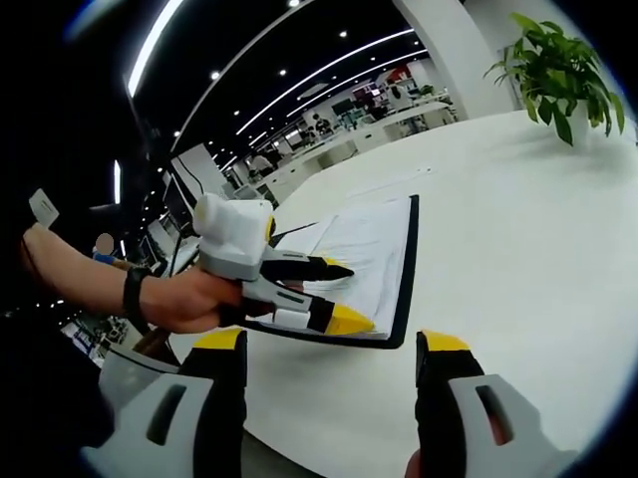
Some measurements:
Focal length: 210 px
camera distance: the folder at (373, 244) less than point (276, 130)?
Yes.
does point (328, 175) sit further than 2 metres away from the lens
No.
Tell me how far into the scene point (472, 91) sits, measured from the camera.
1.53 metres.
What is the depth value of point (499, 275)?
0.17 metres.
